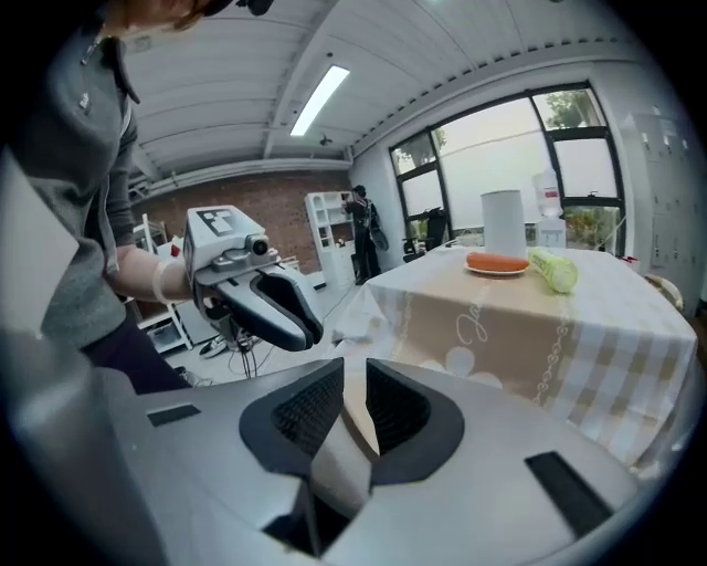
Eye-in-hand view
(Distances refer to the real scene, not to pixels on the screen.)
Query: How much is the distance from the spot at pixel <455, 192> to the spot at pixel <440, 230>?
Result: Roughly 0.77 meters
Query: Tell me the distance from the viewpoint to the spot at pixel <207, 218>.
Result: Roughly 0.15 meters
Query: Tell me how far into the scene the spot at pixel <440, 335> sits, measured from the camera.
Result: Roughly 0.32 meters
